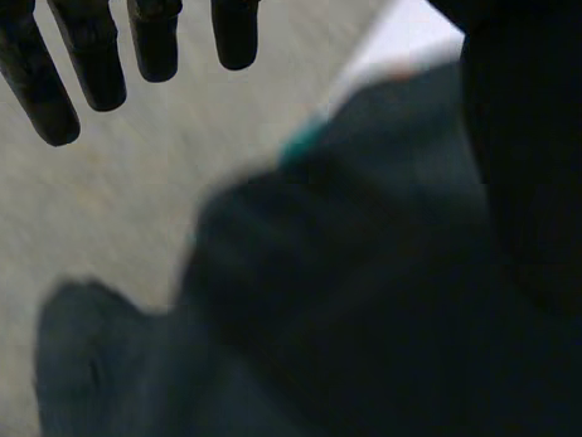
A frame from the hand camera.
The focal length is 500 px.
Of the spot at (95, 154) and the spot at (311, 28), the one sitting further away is the spot at (311, 28).
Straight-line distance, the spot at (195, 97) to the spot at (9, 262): 25 cm.
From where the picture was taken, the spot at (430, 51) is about 44 cm away.
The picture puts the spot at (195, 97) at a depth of 52 cm.
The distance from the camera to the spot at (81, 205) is 48 cm.
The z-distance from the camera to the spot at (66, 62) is 47 cm.
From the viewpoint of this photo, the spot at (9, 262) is 46 cm away.
